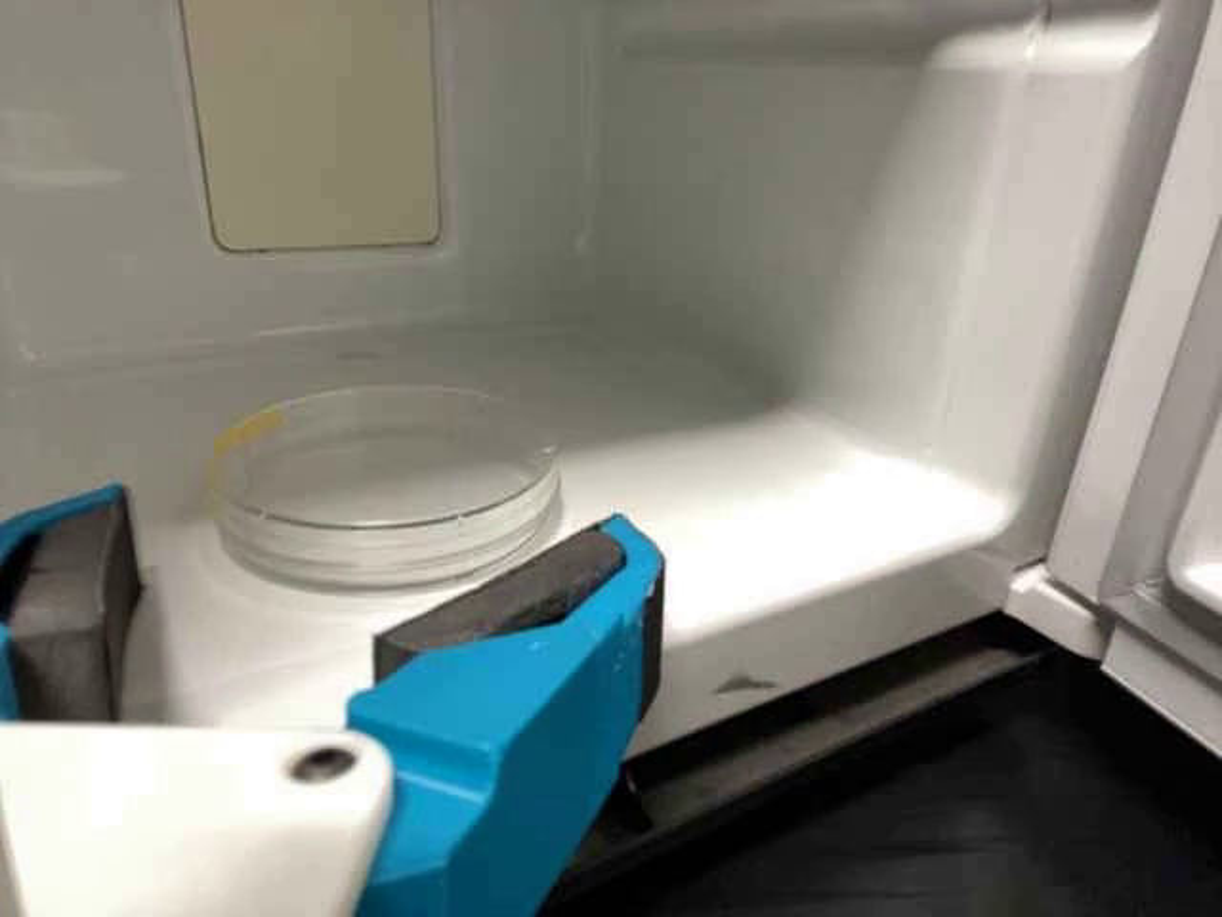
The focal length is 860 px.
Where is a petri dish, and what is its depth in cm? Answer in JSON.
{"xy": [375, 486], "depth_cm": 26.1}
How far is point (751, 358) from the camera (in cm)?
36.5
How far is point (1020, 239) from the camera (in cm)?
24.6
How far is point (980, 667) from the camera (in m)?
0.28
